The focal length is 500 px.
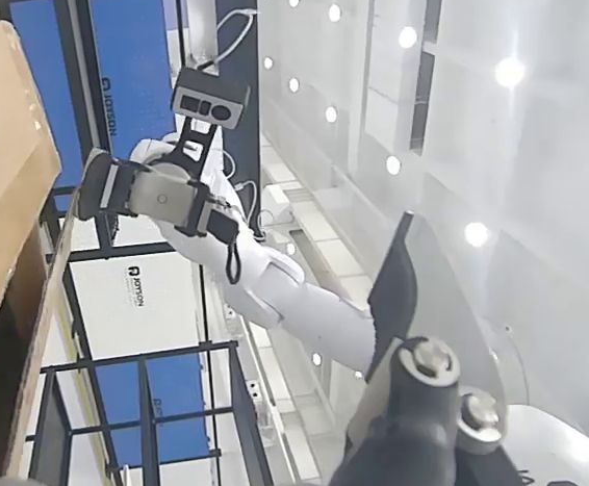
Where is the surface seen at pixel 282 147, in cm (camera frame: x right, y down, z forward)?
(-14.7, -125.9, 668.5)

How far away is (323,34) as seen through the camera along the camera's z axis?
5.90 metres

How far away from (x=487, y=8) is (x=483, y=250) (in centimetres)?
239.6

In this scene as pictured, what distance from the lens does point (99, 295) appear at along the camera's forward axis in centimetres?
367.6

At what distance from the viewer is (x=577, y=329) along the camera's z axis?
5.08 metres

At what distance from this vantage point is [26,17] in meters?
2.57

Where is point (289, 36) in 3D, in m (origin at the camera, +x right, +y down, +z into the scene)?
(-0.026, -2.553, 6.175)

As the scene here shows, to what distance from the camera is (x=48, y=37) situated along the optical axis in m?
2.65

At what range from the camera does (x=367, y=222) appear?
20.799 feet

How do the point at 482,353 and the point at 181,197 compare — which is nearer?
the point at 482,353

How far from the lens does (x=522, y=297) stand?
564.6 cm

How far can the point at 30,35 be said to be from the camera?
2.63 m

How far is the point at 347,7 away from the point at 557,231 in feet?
10.10

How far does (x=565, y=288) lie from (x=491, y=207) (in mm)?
975

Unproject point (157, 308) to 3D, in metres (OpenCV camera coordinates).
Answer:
(-1.064, 0.530, 3.888)

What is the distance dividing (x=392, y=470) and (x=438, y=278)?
47mm

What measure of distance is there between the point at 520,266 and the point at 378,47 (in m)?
2.68

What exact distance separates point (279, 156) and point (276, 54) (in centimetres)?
131.4

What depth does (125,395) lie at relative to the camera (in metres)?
3.85
